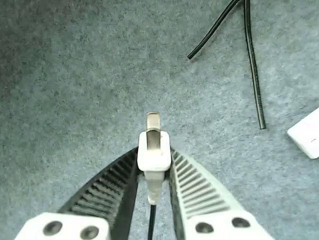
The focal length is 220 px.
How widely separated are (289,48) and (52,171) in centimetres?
29.5

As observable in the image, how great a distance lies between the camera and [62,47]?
0.255m

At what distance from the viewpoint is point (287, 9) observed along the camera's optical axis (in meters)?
0.201

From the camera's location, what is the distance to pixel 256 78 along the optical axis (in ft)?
0.704

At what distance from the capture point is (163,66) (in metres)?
0.234

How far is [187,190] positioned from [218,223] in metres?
0.023

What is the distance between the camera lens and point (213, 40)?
219 millimetres

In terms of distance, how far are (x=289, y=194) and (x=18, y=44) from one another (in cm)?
34.1

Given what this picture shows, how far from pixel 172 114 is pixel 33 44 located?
7.17 inches

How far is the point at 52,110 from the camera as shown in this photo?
27.2 cm

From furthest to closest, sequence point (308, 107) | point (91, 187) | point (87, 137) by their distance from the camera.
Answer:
1. point (87, 137)
2. point (308, 107)
3. point (91, 187)

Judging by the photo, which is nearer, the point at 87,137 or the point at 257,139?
the point at 257,139

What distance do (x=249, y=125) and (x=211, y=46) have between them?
8.6cm

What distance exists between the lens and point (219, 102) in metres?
0.227

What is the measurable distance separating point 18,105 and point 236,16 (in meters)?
0.269

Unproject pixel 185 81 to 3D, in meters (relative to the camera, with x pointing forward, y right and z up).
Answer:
(0.231, 0.026, 0.040)

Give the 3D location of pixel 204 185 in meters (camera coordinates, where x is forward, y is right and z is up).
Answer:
(0.097, 0.019, -0.028)

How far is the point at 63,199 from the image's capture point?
0.289 meters

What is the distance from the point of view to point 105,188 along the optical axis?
95 mm

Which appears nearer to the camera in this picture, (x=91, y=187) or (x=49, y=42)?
(x=91, y=187)

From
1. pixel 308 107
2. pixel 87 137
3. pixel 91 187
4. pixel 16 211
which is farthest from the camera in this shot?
pixel 16 211

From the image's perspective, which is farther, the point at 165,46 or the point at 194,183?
the point at 165,46

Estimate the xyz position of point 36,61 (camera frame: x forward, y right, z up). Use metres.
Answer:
(0.265, -0.144, 0.069)
